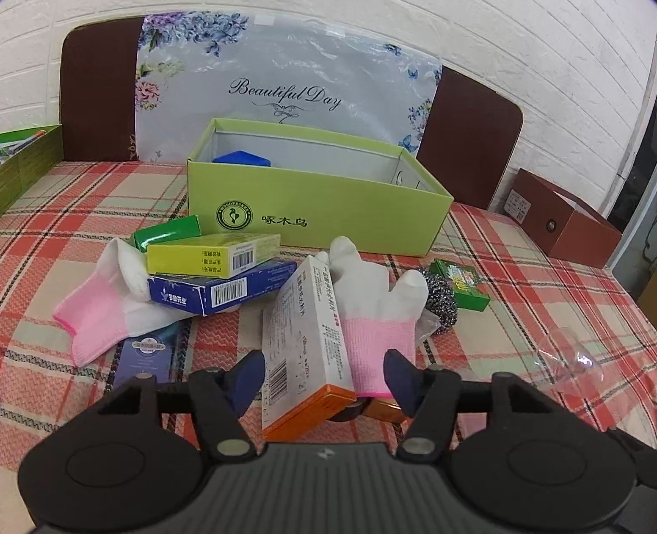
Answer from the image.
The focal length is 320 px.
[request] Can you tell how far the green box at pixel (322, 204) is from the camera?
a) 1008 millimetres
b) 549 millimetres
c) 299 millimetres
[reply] c
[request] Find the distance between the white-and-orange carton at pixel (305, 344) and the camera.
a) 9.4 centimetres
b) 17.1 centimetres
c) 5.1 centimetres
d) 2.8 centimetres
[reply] b
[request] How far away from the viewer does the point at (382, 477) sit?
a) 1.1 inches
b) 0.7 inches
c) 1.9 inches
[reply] c
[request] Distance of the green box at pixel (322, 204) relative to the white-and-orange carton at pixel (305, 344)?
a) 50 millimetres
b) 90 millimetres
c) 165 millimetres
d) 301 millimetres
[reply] c
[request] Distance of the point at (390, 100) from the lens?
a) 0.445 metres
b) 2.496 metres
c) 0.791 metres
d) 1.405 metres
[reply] a
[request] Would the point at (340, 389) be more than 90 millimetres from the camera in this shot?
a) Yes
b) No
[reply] a
